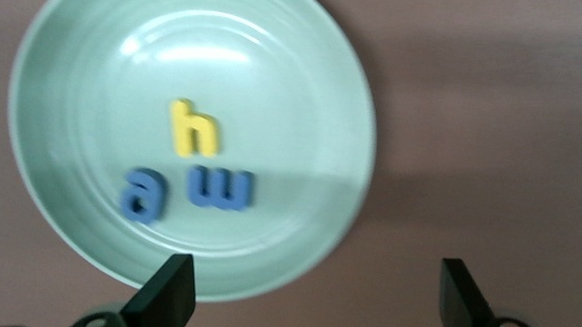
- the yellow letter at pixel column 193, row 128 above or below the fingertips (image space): above
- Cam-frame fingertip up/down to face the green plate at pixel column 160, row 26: up
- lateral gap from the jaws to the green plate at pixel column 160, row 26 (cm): left 9.4
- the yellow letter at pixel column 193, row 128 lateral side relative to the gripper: left
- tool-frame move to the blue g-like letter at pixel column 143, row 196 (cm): left 11.2, then up 0.8, then forward 8.9
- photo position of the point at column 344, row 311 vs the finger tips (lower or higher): lower
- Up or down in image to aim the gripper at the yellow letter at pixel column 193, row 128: up
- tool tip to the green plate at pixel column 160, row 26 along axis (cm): 8.2
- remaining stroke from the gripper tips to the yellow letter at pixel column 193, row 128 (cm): 8.5
